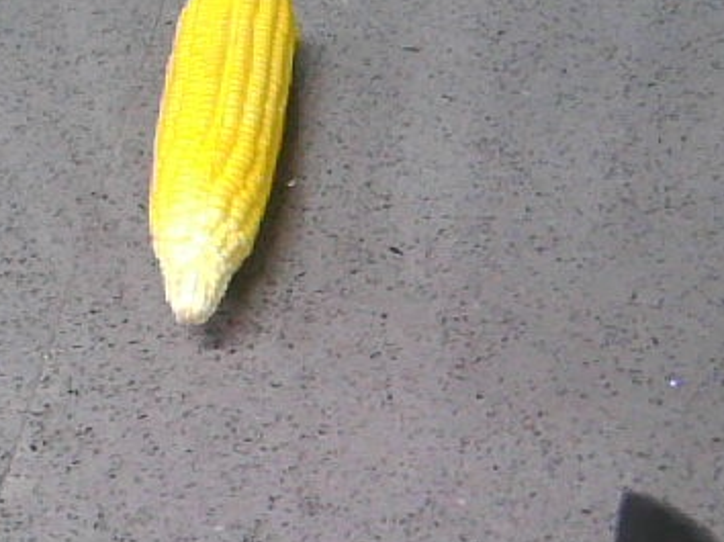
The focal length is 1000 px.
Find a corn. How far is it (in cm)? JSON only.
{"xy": [234, 39], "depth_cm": 40.5}
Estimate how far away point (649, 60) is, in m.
0.457
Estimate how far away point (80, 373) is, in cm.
35.7
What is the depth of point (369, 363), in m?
0.354
